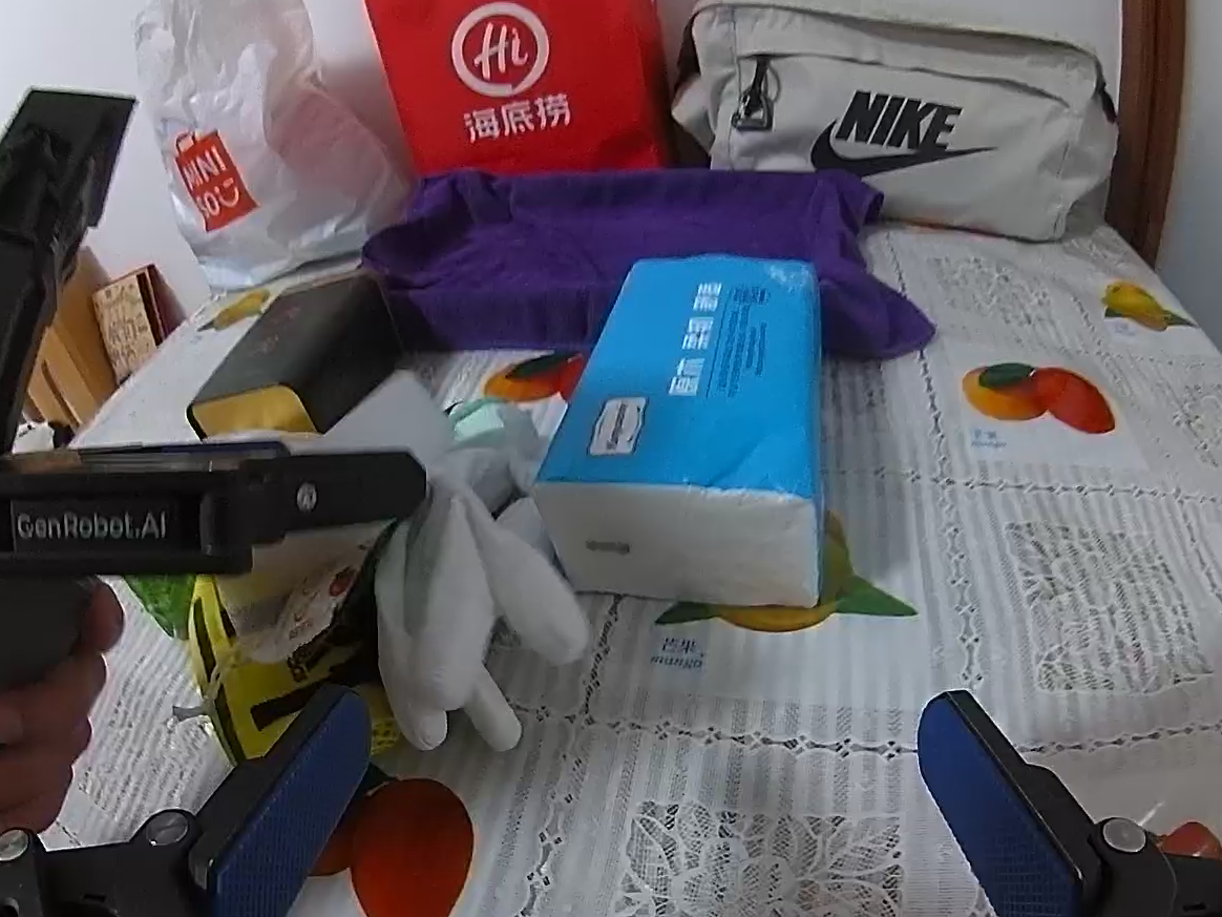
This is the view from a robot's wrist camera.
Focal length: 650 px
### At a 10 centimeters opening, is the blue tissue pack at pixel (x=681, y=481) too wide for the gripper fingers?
No.

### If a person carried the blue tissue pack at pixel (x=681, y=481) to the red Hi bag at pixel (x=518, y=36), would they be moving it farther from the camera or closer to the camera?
Farther.

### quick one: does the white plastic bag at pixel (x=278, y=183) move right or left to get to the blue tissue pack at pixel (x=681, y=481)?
Right.

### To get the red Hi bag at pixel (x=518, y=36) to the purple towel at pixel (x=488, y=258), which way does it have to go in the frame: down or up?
Down.

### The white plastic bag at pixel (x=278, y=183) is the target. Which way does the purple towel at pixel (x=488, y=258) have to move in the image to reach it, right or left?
Left.

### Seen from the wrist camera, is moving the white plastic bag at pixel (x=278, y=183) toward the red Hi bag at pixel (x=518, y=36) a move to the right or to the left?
Right.

